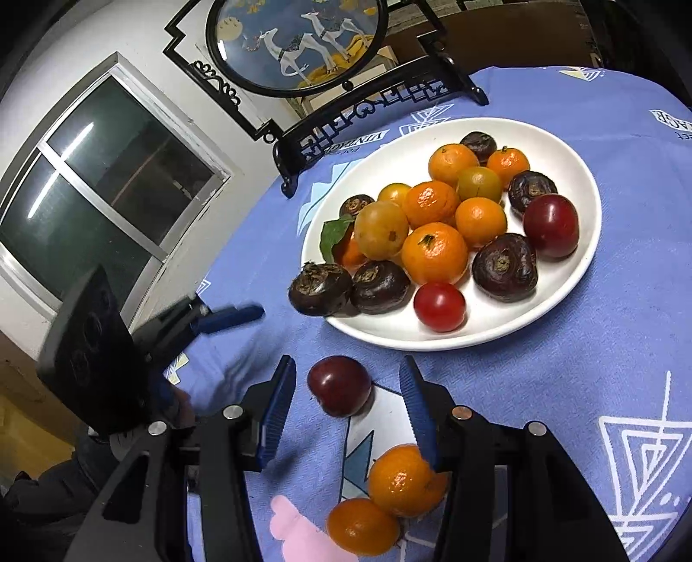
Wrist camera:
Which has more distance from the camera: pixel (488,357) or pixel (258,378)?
Pixel (258,378).

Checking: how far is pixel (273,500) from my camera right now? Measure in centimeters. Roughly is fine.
16 cm.

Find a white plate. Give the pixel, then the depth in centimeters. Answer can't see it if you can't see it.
(544,285), 12 cm

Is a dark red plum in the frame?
Yes.

